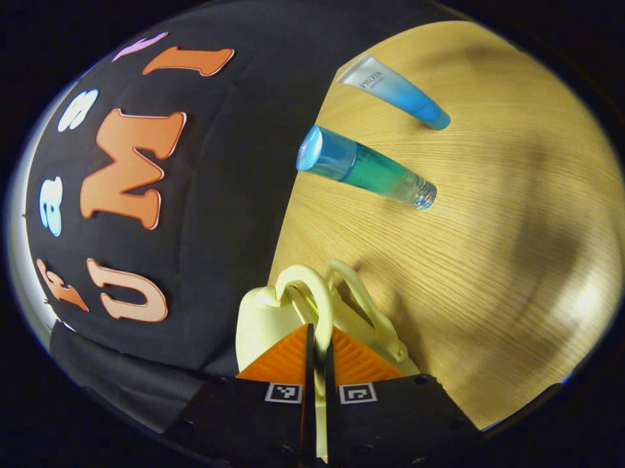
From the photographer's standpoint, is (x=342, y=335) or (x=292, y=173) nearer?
(x=342, y=335)

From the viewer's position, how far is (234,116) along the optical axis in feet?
1.504

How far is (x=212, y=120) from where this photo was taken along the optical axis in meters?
0.445

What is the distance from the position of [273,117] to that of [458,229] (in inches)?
21.70

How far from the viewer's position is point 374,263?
0.832 feet

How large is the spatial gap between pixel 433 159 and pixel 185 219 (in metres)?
0.568

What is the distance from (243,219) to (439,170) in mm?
511

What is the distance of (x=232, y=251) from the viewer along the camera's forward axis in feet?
1.908

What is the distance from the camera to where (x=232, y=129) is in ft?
1.573

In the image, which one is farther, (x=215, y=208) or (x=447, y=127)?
(x=215, y=208)

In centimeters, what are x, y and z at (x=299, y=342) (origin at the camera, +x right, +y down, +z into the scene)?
(-0.8, 7.1, 10.5)

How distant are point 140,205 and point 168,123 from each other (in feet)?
0.863

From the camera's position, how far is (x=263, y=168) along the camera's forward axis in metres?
0.551

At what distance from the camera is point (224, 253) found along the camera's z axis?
57.2 cm

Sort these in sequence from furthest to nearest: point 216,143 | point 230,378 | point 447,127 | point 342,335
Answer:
point 216,143
point 447,127
point 342,335
point 230,378

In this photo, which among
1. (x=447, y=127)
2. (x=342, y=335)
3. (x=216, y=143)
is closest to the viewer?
(x=342, y=335)

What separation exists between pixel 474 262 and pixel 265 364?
176 millimetres

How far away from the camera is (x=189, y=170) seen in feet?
1.505

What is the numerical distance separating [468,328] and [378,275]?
134 millimetres

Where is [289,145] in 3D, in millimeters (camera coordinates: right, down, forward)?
(-69, -293, 558)

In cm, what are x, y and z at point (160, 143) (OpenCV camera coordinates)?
(-40.4, -27.4, 39.3)

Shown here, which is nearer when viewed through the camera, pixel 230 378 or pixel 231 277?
pixel 230 378

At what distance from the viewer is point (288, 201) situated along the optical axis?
61.4 centimetres
